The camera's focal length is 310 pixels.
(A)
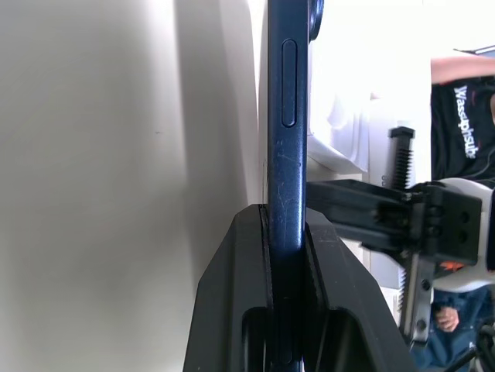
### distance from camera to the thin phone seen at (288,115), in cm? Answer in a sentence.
The camera is 7.5 cm from the thin phone seen at (288,115).

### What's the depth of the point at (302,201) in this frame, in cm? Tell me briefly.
Depth: 7.4 cm.

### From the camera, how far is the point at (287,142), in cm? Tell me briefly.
Somewhere near 7.5 cm.

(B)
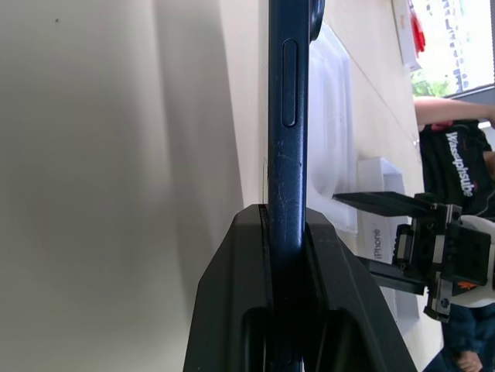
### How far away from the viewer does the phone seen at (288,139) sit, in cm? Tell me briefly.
Roughly 7.2 cm from the viewpoint.

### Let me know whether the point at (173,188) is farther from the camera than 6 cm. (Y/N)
Y

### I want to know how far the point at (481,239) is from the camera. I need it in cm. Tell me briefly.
Roughly 20.7 cm.

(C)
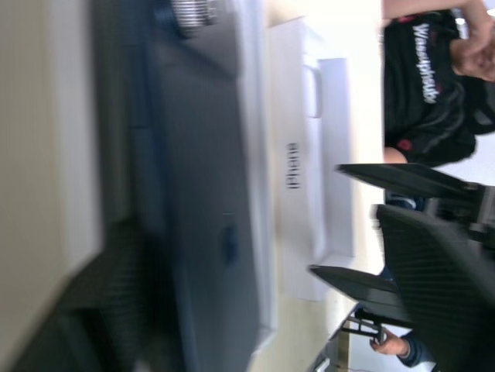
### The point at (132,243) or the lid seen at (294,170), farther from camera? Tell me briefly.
The lid seen at (294,170), I'd say.

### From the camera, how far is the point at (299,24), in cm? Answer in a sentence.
It's roughly 17.5 cm from the lens.

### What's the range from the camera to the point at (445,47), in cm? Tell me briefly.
Somewhere near 95.1 cm.

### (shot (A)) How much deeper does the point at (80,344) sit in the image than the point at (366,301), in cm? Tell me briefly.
Around 2.1 cm deeper.

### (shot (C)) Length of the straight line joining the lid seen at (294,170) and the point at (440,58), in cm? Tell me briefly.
~104.4 cm

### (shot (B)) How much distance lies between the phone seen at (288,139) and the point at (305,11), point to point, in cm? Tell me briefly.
Roughly 3.2 cm in a straight line.

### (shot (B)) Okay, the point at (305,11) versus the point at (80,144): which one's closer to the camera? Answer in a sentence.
That's the point at (305,11).

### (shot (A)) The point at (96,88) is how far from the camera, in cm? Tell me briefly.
Looks like 8.4 cm.

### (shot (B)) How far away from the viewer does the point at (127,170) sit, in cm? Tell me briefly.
Roughly 10.7 cm from the viewpoint.

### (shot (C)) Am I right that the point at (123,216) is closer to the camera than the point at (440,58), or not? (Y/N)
Y

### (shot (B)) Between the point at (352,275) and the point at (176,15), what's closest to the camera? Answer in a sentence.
It looks like the point at (352,275) is nearer.

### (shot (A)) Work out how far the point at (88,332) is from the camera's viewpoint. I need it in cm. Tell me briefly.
Depth: 8.3 cm.

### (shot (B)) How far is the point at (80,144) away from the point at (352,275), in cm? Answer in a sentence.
It's about 8.8 cm.

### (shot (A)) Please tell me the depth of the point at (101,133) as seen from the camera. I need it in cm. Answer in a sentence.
It's roughly 8.5 cm from the lens.

